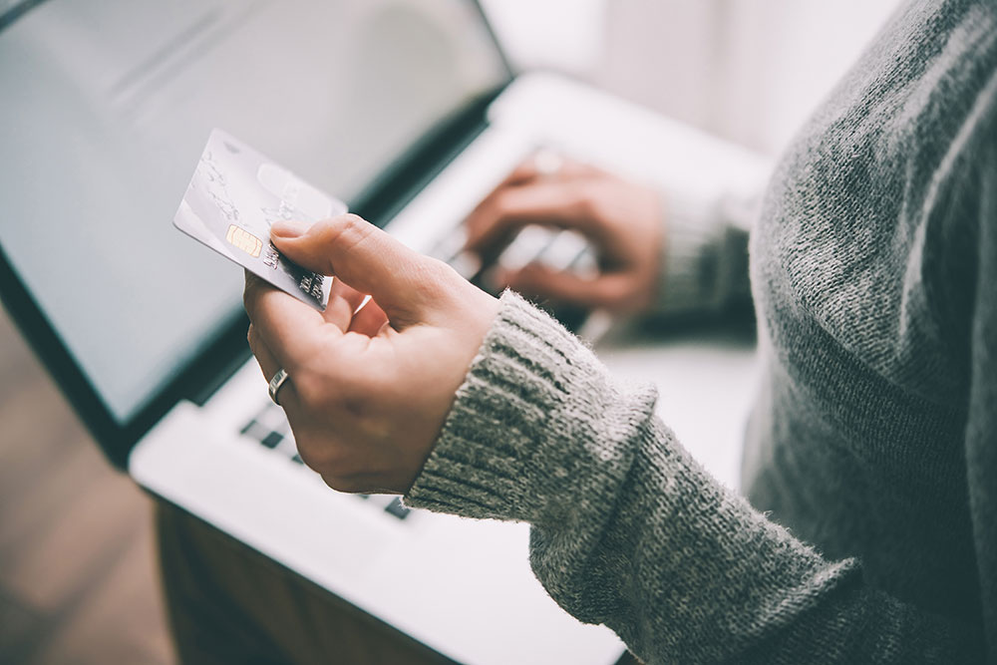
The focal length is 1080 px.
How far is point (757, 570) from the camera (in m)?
0.397
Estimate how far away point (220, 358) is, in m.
0.557
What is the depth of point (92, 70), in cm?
46.1
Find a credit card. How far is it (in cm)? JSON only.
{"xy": [251, 211], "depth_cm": 40.6}
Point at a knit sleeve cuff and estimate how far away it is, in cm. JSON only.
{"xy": [528, 425], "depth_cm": 38.4}
